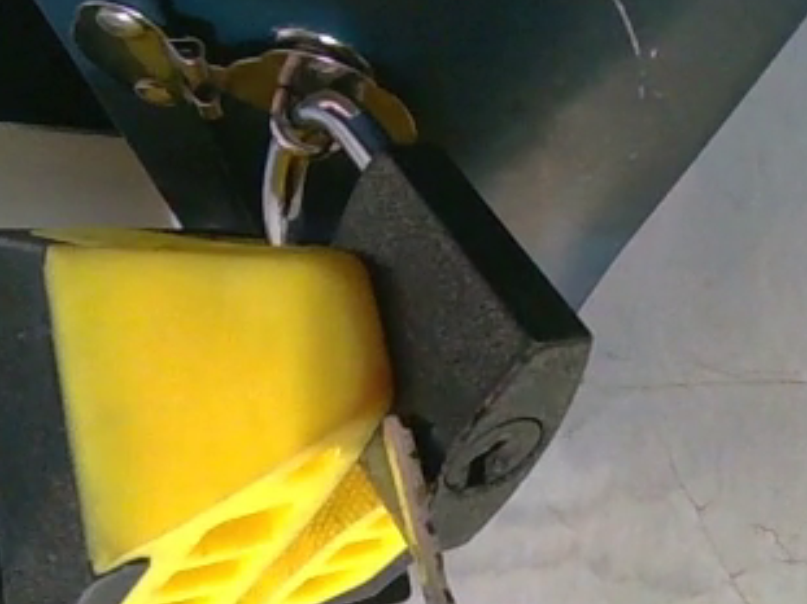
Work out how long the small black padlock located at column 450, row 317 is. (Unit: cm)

approximately 3.4 cm

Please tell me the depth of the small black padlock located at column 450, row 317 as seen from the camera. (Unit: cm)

approximately 9.3 cm

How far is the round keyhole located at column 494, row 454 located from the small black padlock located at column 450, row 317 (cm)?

approximately 1.5 cm

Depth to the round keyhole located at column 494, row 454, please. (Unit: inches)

approximately 3.9 in

